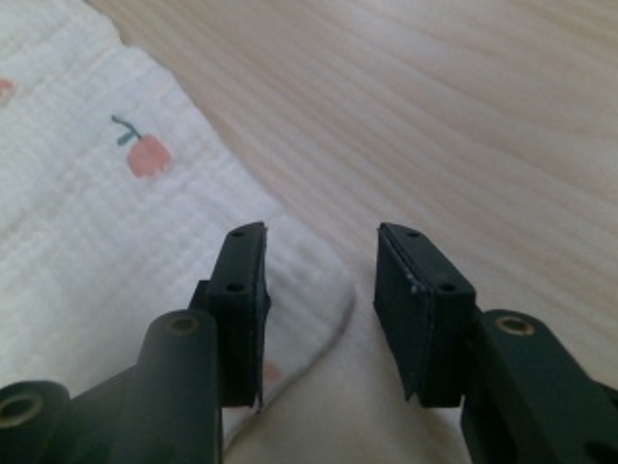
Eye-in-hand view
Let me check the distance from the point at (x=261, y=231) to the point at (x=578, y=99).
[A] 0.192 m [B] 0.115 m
B
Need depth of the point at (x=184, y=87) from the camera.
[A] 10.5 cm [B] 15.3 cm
B
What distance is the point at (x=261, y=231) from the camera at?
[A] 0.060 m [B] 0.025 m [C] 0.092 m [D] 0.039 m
C
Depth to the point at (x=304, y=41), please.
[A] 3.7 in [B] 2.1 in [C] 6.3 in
C
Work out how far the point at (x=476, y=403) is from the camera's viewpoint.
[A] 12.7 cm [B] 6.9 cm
B
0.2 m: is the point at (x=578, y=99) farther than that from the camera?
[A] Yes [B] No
B
